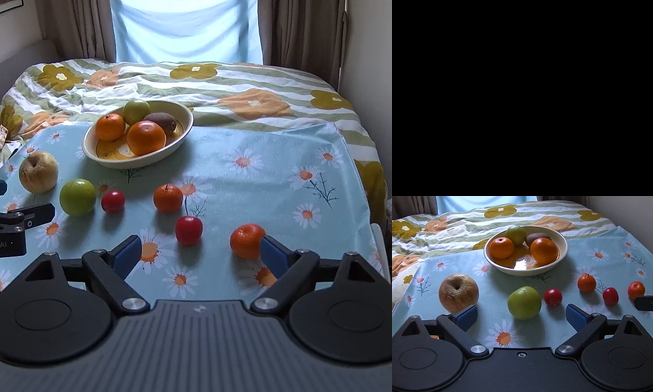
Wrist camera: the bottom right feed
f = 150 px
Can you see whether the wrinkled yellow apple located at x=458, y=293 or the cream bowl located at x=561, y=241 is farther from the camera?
The cream bowl

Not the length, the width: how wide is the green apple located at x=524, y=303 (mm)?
Approximately 52 millimeters

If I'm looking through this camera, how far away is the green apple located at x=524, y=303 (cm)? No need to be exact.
Approximately 22 centimeters

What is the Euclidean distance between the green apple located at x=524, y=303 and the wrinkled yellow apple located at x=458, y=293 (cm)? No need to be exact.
Approximately 11 centimeters

